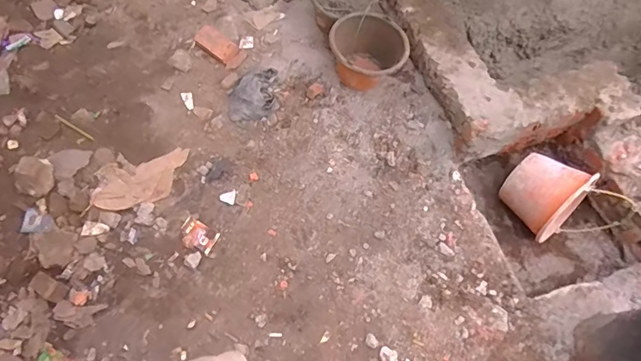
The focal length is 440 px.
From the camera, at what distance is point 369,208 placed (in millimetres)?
1404

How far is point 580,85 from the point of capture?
145.4cm

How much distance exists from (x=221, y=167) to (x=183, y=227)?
22.1cm

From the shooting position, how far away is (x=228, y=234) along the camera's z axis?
1349 mm

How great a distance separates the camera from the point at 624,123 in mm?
1429

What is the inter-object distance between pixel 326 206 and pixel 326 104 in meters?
0.355

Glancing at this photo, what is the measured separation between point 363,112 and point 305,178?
1.017ft

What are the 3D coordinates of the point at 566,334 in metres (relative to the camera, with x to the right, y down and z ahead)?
(0.674, 0.424, 1.280)

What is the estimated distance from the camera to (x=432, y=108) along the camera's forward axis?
4.874 ft

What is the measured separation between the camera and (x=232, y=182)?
1.402m

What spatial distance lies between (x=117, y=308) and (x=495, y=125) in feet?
4.000

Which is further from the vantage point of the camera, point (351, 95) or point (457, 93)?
point (351, 95)

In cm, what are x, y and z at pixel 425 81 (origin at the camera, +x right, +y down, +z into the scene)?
(34.5, -33.0, 149.5)

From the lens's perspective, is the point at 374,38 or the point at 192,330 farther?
the point at 374,38

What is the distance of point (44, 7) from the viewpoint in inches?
61.47

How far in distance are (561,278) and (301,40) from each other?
116.3 centimetres

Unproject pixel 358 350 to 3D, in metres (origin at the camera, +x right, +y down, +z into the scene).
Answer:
(0.101, 0.469, 1.248)

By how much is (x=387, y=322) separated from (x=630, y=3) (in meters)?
1.477

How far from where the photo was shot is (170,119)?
57.93 inches

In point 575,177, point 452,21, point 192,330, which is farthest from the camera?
point 452,21

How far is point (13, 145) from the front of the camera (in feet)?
4.393

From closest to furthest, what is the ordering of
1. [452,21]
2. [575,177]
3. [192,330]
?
[192,330] < [575,177] < [452,21]
